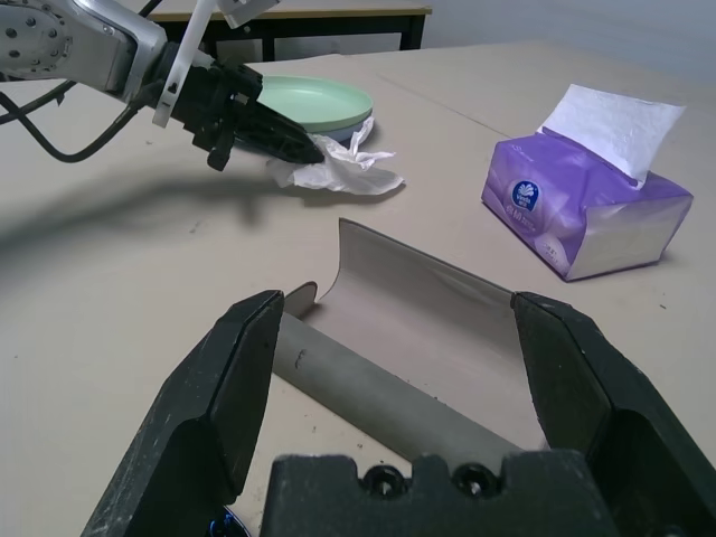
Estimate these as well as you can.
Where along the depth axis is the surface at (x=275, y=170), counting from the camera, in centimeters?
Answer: 36.9
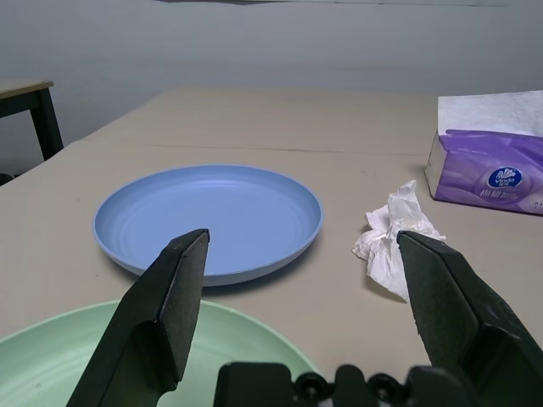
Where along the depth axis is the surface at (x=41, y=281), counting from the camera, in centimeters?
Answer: 23.3
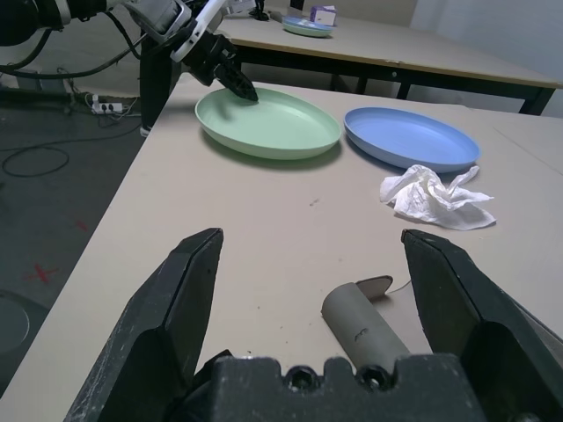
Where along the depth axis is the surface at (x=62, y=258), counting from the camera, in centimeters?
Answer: 116.7
